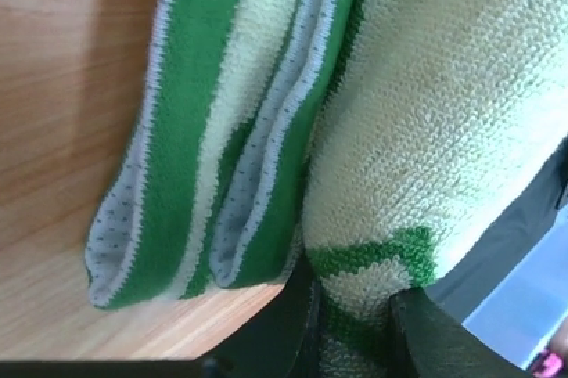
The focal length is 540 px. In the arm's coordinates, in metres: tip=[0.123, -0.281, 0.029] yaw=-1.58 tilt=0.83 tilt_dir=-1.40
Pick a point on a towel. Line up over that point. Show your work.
Towel: pixel (388, 28)
Where the gripper would land: (296, 219)
Offset right in the picture ≈ 0.010 m
Offset up in the picture ≈ 0.065 m
Picture right, in the arm's axes = (cos(yaw), sin(yaw)) = (cos(-1.58), sin(-1.58)) = (-0.009, -1.000)
Picture up, in the arm's axes = (-sin(yaw), cos(yaw)) = (1.000, -0.009)
Move = offset right * picture right + offset up * picture up = 0.010 * (-0.009, -1.000) + 0.065 * (1.000, -0.009) = (0.065, -0.011) m
Target = tip + move = (0.123, -0.281) + (0.065, -0.011) = (0.188, -0.292) m
Distance to move = sqrt(0.065^2 + (-0.011)^2) = 0.066 m
Lined up before the move (within 0.02 m)? 0.066 >= 0.02, so no
